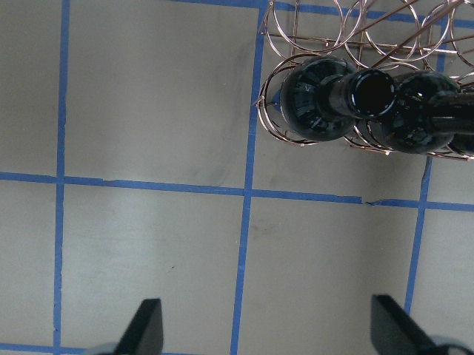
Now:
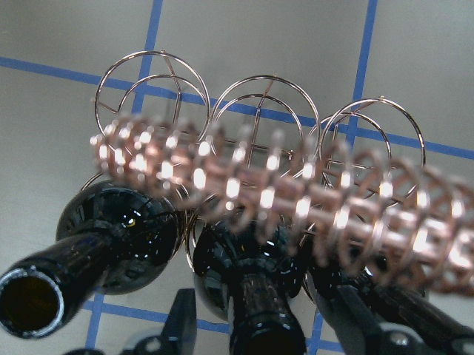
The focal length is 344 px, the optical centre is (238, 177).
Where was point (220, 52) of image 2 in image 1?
out of view
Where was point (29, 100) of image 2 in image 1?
[170, 26]
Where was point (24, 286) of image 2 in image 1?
[370, 84]
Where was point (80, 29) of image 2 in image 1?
out of view
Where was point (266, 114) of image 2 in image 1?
[372, 15]
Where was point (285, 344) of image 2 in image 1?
out of view
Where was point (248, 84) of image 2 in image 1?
out of view
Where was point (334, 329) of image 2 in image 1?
on the gripper
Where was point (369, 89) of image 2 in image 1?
out of view
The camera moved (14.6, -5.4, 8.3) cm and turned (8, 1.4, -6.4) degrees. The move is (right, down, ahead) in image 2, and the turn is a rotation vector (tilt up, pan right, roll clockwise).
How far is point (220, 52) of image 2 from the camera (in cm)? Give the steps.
In image 1: out of view, so can't triangulate
Depth: about 37.8 cm
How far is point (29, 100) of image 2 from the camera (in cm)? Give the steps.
In image 1: (170, 26)
Lens distortion: small
Without the rotation = (170, 26) rotated by (-8, -1.4, 6.4) degrees = (179, 73)
Parallax in x = 179 - 29 = 150 px
Pixels from centre = 179 - 238 = -59 px
Depth = (focal length * move right - pixels from centre * move ahead) / parallax = (344 * 14.6 - (-59) * 8.3) / 150 = (5022.4 - (-489.7)) / 150 = 5512.1 / 150 = 36.7 cm
